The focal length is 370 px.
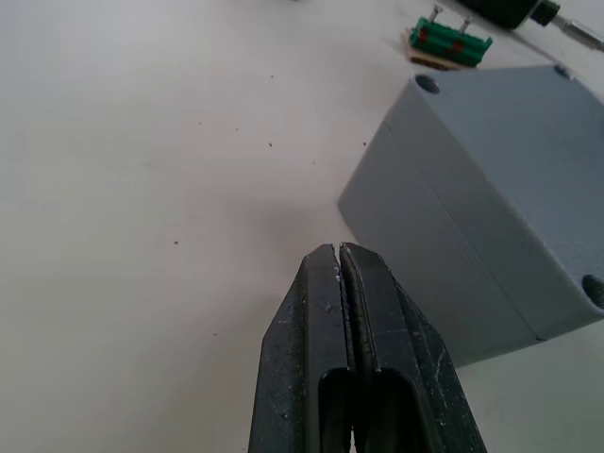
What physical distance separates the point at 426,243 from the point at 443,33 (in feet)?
0.551

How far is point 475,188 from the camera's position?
0.084 m

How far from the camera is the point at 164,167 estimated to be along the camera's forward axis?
123 millimetres

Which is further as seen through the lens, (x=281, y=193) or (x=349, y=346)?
(x=281, y=193)

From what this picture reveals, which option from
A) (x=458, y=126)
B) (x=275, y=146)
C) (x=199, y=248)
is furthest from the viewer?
(x=275, y=146)

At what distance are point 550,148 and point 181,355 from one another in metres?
0.109

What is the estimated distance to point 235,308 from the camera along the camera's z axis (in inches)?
4.11

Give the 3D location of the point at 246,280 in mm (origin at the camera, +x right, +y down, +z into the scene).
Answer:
(-16, 16, 109)

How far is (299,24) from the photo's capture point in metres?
0.194

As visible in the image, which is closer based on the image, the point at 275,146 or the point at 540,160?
the point at 540,160

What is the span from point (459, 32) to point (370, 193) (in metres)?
0.159

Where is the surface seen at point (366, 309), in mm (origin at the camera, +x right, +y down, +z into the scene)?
(11, 15, 67)

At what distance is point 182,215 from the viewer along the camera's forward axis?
0.378 feet

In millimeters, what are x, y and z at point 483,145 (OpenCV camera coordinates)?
(42, -19, 87)

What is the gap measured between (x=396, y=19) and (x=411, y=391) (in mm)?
237

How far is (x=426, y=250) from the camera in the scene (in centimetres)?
10.0

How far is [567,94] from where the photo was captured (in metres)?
0.119

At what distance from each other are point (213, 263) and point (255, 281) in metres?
0.013

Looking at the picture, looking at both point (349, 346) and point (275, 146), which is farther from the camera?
point (275, 146)

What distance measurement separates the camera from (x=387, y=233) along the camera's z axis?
0.111 meters

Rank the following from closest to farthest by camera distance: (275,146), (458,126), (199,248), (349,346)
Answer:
(349,346) → (458,126) → (199,248) → (275,146)

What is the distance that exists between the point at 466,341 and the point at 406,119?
0.060 m

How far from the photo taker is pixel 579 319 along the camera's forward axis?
0.239 ft
